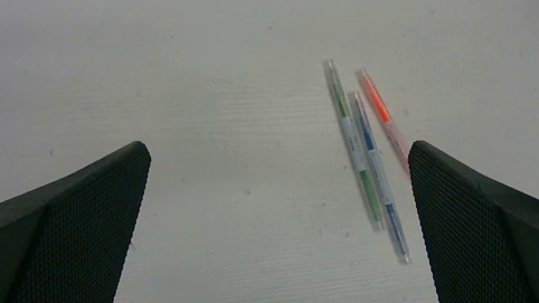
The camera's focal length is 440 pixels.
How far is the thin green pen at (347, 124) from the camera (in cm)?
37.5
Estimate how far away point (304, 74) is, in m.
0.381
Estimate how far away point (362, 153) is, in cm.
37.7
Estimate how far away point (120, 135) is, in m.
0.340
